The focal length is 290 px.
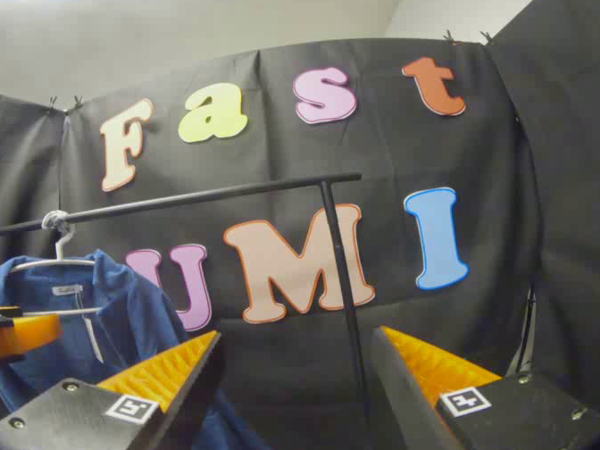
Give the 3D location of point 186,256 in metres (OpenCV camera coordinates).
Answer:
(-0.319, 0.103, 0.755)

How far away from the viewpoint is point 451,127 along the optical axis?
734 mm

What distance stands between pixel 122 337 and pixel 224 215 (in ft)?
1.502

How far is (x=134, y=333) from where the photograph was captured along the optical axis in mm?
398

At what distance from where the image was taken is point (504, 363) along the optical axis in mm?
626

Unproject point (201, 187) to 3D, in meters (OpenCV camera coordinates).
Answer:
(-0.280, -0.118, 0.770)

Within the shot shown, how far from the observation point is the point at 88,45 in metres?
1.265

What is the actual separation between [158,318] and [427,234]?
0.646m

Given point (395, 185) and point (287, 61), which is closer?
point (395, 185)

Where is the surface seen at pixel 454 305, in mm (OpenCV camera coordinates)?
(412, 247, 654)

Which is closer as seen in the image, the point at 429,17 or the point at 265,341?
the point at 265,341

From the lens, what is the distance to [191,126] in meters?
0.805

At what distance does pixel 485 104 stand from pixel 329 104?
0.546 m

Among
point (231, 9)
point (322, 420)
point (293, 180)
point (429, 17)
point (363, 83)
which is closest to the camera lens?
point (293, 180)

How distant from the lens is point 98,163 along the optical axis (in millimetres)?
822

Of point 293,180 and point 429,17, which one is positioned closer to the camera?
point 293,180

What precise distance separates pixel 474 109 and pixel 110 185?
1250 millimetres

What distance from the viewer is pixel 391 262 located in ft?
2.282

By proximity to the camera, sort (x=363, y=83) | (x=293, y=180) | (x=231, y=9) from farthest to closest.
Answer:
(x=231, y=9) > (x=363, y=83) > (x=293, y=180)

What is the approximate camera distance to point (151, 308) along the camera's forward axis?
0.437 metres

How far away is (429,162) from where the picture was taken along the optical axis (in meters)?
0.721

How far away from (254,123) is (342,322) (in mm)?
683

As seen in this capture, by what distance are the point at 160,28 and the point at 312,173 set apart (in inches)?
77.29
